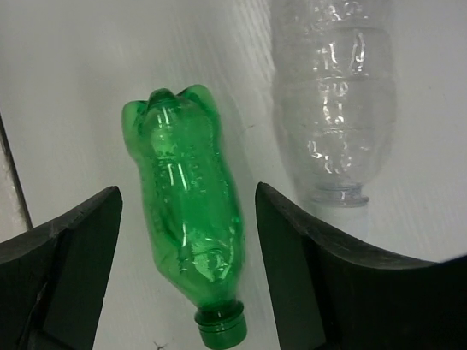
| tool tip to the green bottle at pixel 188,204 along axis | 1.6cm |
